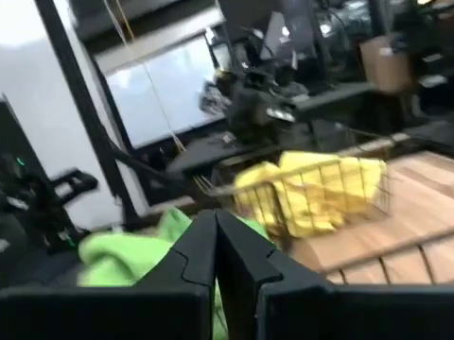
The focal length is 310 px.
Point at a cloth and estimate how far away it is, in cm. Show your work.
Pixel: (324, 184)
Opposite edges: (238, 191), (374, 197)
Span in the image = sqrt((374 - 238)**2 + (197 - 191)**2) = 136 px
Actual span ~ 21.8 cm
Depth = focal length * actual span / span in the image = 310 * 21.8 / 136 = 49.7 cm
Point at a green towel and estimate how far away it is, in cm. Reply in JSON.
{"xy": [120, 256], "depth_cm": 35.7}
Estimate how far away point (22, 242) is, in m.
2.061
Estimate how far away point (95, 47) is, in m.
3.455
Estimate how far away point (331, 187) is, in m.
0.501
